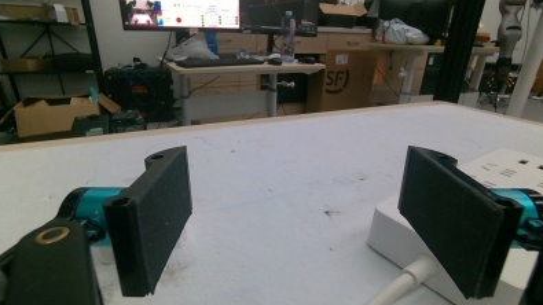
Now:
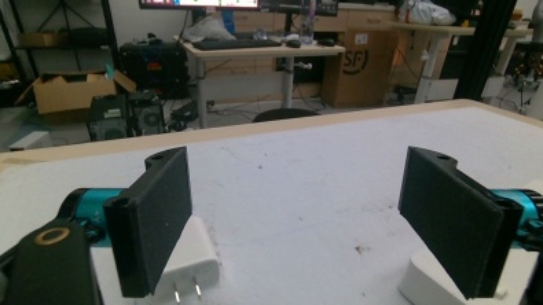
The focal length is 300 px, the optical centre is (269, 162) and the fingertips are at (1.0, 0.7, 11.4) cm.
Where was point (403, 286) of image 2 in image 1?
[371, 240]
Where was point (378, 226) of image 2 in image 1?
[349, 194]
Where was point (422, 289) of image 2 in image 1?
[389, 236]
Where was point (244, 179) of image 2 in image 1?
[215, 160]
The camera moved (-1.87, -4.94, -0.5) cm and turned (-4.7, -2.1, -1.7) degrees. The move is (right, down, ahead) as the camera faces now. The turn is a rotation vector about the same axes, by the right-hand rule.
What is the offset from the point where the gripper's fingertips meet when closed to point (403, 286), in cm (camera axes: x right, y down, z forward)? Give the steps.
Match in image 1: (371, 240)
Lens distortion: small
Without the rotation = (371, 240) rotated by (4.7, 2.1, 1.7) degrees = (379, 218)
Parallax in y = 218 - 286 = -68 px
Pixels from centre = 218 - 162 = 56 px
Depth = (focal length × move down - pixels from centre × move ahead) / parallax = (300 × (-4.94) - 56 × (-0.5)) / (-68) = (-1482 - (-28)) / (-68) = -1454 / (-68) = 21.4 cm
Right of the camera = (x - centre x) × depth / focal length = (403 - 269) × 21.4 / 300 = 9.6 cm
Down from the camera = (y - centre y) × depth / focal length = (286 - 162) × 21.4 / 300 = 8.8 cm
Offset = (right, down, depth) - fingertips = (9.6, 8.8, 21.4) - (1.0, 0.7, 11.4) = (8.6, 8.1, 10.0) cm
Between the fingers? no
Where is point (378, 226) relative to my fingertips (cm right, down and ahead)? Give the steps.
Match in image 1: (349, 194)
Lens distortion: small
Without the rotation = (349, 194) rotated by (4.7, 2.1, 1.7) degrees = (360, 172)
Parallax in y = 172 - 226 = -54 px
Pixels from centre = 172 - 162 = 10 px
Depth = (focal length × move down - pixels from centre × move ahead) / parallax = (300 × (-4.94) - 10 × (-0.5)) / (-54) = (-1482 - (-5)) / (-54) = -1477 / (-54) = 27.4 cm
Right of the camera = (x - centre x) × depth / focal length = (378 - 269) × 27.4 / 300 = 10.0 cm
Down from the camera = (y - centre y) × depth / focal length = (226 - 162) × 27.4 / 300 = 5.8 cm
Offset = (right, down, depth) - fingertips = (10.0, 5.8, 27.4) - (1.0, 0.7, 11.4) = (9.0, 5.1, 16.0) cm
Between the fingers? no
